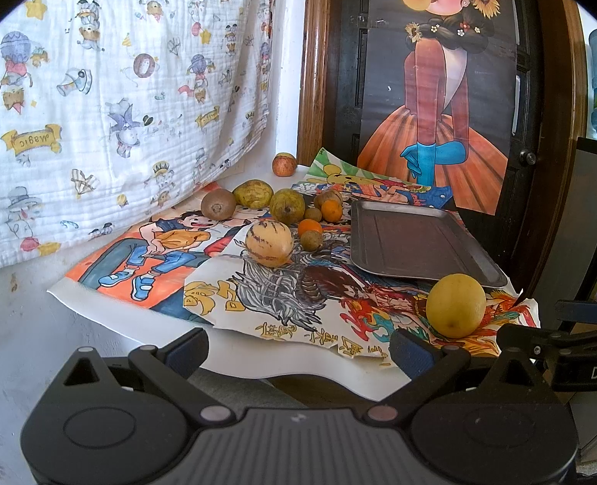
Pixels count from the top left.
Operator: the depth at the yellow fruit at 455,305, in m? Answer in a sentence.
Robot: It's roughly 0.202m from the lens.
Operator: Give the pixel coordinates of the tray.
Robot: 420,245
Operator: the point at 154,149 vs the patterned white cloth at 105,95, which is further away
Answer in a sentence.
Robot: The point at 154,149 is more distant.
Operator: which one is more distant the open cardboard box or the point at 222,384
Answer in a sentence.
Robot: I don't see an open cardboard box.
